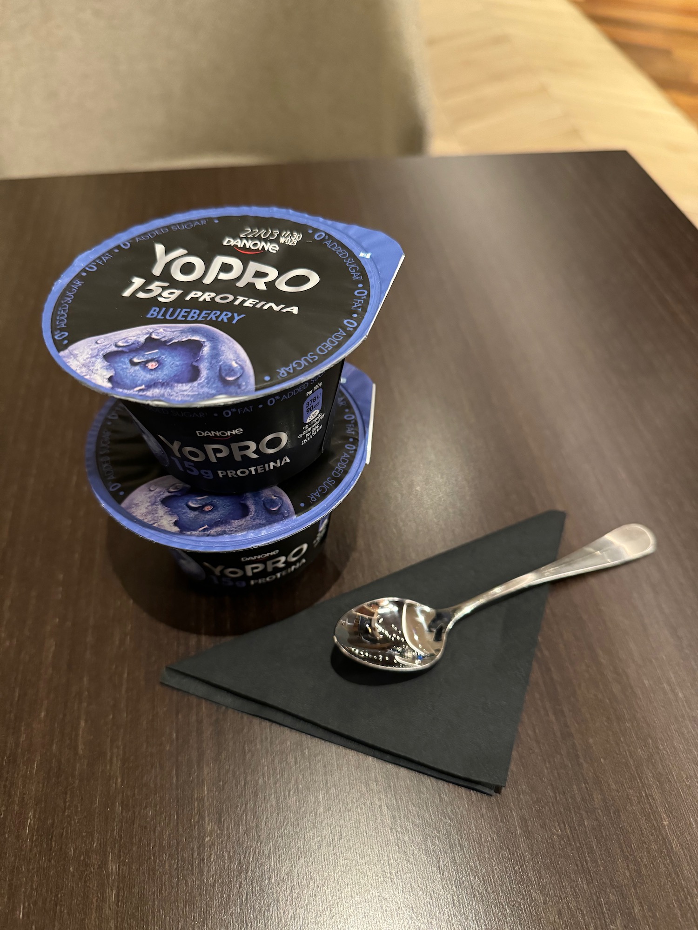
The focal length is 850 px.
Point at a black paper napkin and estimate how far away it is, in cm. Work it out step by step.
Pixel: (392, 703)
Endpoints: (166, 683), (538, 630)
Size in the image = √((538 - 166)² + (683 - 630)²) = 376 px
Actual size ≈ 12.5 cm
Distance = focal length · actual size / size in the image = 850 · 12.5 / 376 = 28.3 cm
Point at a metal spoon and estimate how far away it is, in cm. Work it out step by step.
Pixel: (429, 627)
Endpoints: (345, 652), (652, 534)
Size in the image = √((652 - 345)² + (652 - 534)²) = 329 px
Actual size ≈ 11.4 cm
Distance = focal length · actual size / size in the image = 850 · 11.4 / 329 = 29.5 cm
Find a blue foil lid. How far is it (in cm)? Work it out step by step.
Pixel: (218, 304)
Endpoints: (45, 335), (394, 273)
Size in the image = √((394 - 45)² + (335 - 273)²) = 354 px
Actual size ≈ 10.7 cm
Distance = focal length · actual size / size in the image = 850 · 10.7 / 354 = 25.7 cm
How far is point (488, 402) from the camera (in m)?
0.376
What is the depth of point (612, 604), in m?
0.306
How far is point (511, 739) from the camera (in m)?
0.271
